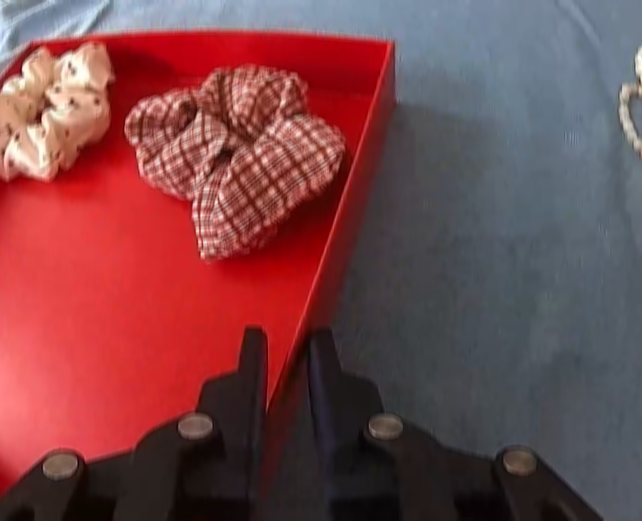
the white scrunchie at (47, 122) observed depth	18cm.
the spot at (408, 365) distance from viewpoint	14cm.
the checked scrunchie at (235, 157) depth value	14cm.
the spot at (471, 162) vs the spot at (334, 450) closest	The spot at (334, 450).
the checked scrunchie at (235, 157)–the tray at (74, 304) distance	9cm.
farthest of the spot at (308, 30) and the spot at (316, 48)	The spot at (308, 30).
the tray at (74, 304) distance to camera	16cm.
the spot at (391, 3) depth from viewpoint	22cm.
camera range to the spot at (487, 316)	14cm.
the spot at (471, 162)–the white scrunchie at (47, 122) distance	20cm.
